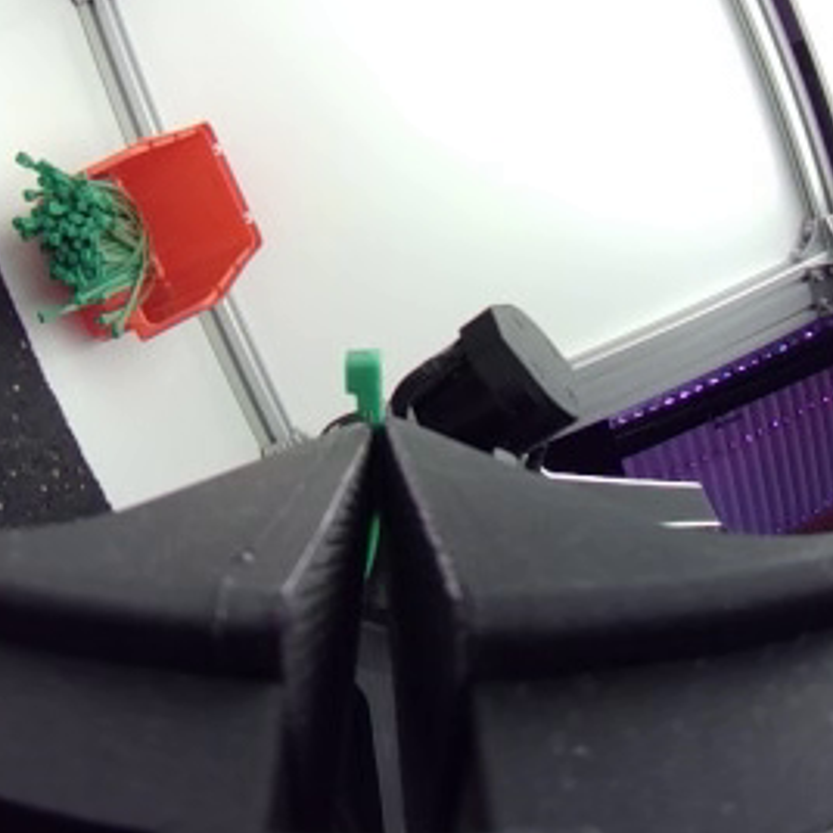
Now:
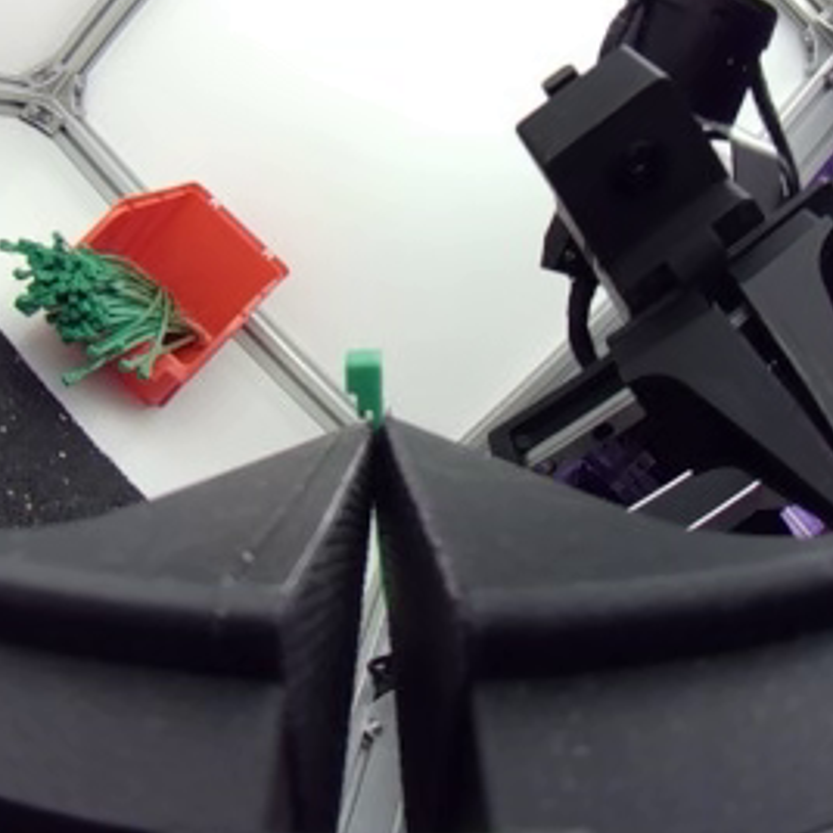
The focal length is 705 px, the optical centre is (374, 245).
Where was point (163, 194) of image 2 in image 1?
[177, 133]
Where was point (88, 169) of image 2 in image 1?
[100, 51]
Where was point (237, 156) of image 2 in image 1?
[251, 102]
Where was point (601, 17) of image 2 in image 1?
[641, 126]
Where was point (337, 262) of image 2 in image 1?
[308, 244]
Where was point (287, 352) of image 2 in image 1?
[230, 317]
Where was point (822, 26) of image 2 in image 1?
[826, 225]
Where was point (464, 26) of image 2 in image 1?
[516, 77]
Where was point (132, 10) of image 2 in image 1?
out of view
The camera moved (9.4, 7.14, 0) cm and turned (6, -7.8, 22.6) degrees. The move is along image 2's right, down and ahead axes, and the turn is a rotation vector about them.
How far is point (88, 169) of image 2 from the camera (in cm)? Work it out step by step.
Same point in image 1: (100, 51)
Lens distortion: too large to triangulate
Depth ≈ 85.1 cm
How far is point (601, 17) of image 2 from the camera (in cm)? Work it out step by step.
Same point in image 1: (641, 126)
Lens distortion: too large to triangulate
Depth ≈ 75.9 cm
